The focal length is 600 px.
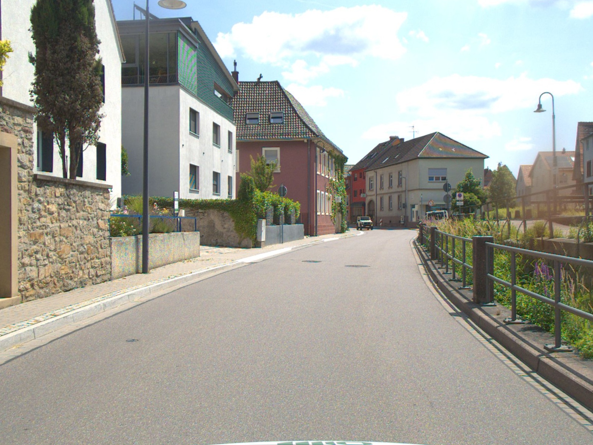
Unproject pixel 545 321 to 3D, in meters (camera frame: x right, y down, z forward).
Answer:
(3.28, 1.25, 7.94)

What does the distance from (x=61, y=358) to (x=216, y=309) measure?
3.59 m

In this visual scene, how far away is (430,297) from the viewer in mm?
11741

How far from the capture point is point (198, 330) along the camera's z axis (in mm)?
7839

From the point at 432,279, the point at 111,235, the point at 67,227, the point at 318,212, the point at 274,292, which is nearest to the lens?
the point at 67,227

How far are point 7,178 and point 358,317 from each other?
5581mm

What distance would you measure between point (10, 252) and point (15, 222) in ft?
1.40

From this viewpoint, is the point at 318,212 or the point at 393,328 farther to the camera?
the point at 318,212

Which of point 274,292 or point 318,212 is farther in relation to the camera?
point 318,212

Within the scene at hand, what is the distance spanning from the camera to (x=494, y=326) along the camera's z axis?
27.6 ft

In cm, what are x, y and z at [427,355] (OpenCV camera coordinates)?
(147, 142, 676)

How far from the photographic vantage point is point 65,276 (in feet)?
34.7

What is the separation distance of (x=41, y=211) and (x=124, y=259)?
3827mm

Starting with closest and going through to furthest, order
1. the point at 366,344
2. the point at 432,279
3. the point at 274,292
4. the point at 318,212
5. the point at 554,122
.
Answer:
the point at 366,344
the point at 274,292
the point at 432,279
the point at 554,122
the point at 318,212

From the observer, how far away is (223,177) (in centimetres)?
3842

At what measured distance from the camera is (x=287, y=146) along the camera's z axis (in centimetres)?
4683

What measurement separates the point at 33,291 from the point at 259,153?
3785cm

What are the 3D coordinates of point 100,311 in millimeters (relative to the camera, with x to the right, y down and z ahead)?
(-3057, 1325, 9332)

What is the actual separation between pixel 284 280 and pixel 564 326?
8068 millimetres

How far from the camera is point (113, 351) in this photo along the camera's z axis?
6.51m

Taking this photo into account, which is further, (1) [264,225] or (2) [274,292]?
(1) [264,225]

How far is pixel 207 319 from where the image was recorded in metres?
8.77

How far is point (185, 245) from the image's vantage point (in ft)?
61.7
